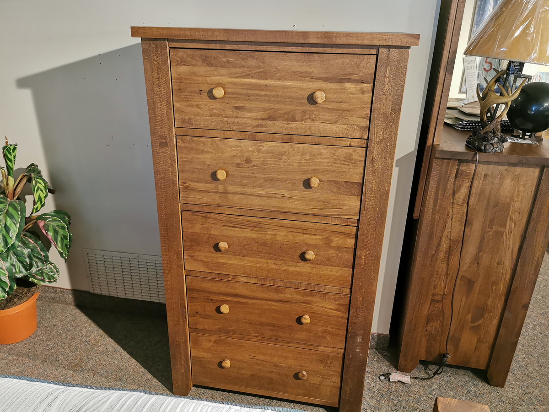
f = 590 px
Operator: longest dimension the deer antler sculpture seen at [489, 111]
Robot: The longest visible dimension of the deer antler sculpture seen at [489, 111] is 1.1 feet.
